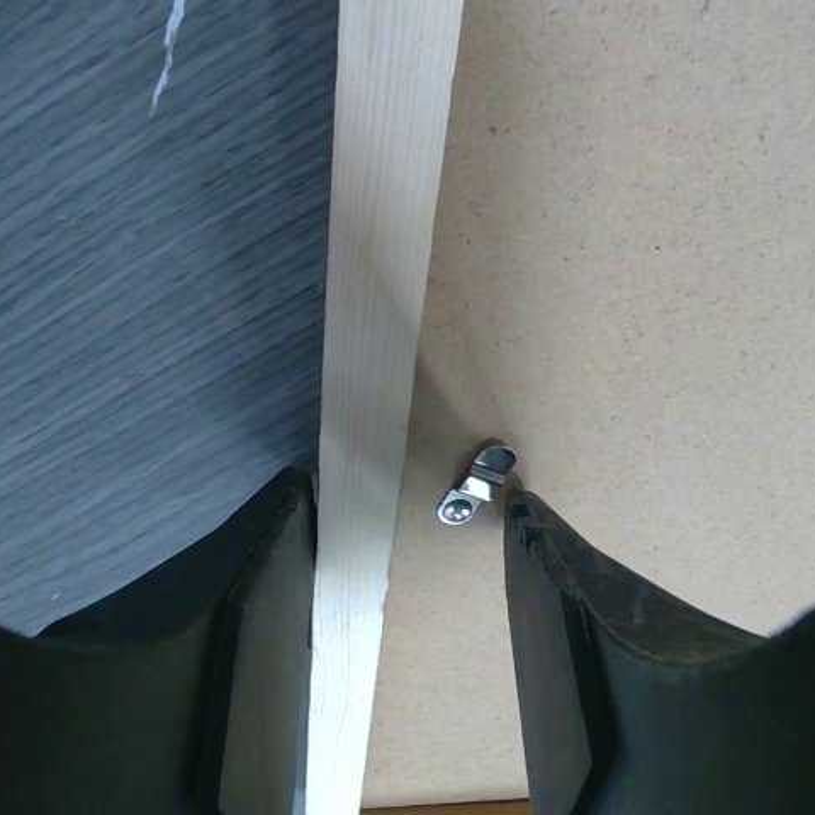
Is the arm lined up on the board @ 798,255, give or take 5.1cm? True or false?
False
i need the depth for the small metal clip @ 476,484
A rough figure will do.
15cm
How far would the fingers have to move in a straight line to touch the rail @ 384,255? A rough figure will do.
5cm
